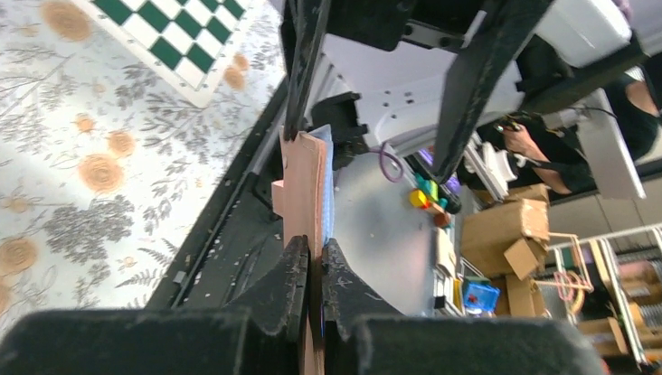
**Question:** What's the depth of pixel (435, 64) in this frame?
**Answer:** 78.4 centimetres

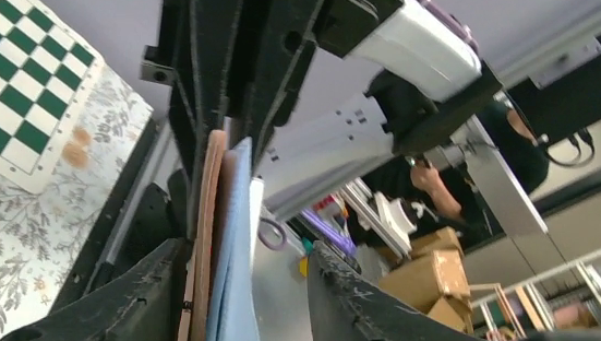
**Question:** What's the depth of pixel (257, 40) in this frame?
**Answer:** 18.4 centimetres

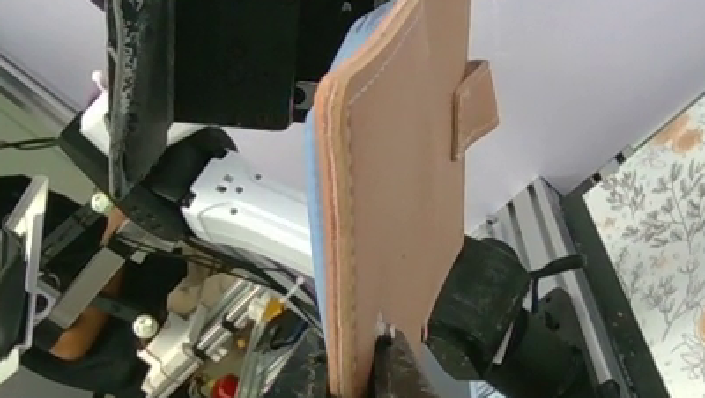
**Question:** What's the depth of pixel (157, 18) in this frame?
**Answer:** 20.8 centimetres

